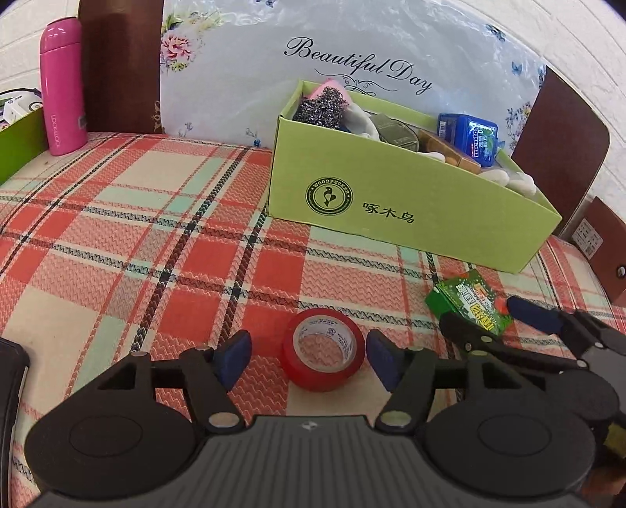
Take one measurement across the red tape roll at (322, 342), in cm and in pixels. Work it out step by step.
Real span ~ 4.5 cm
Opposite edges: (319, 391), (327, 309)
Span in pixels = sqrt((327 - 319)**2 + (391 - 309)**2) = 82 px
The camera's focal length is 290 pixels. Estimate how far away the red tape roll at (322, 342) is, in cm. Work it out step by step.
Distance from the camera = focal length * real span / span in pixels = 290 * 4.5 / 82 = 15.9 cm
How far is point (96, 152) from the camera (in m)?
0.267
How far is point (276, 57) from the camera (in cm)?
26.1
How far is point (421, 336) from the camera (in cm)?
18.7
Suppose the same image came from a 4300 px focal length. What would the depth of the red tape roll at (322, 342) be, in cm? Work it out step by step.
Distance from the camera = focal length * real span / span in pixels = 4300 * 4.5 / 82 = 236.0 cm
